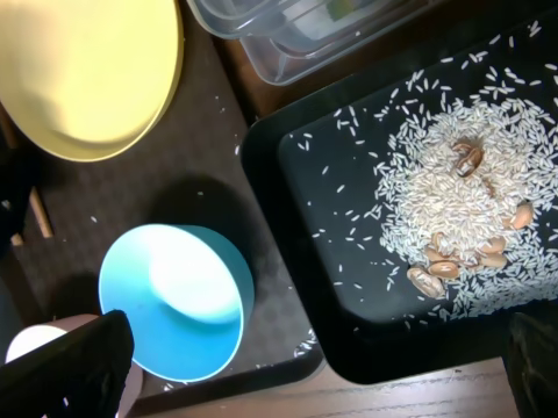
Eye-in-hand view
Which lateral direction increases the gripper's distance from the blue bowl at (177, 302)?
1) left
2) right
2
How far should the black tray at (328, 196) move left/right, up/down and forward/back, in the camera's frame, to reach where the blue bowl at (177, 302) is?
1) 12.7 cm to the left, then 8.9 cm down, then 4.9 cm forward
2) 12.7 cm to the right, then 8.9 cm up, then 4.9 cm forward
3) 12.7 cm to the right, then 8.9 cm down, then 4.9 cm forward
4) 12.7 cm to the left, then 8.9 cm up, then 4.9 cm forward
1
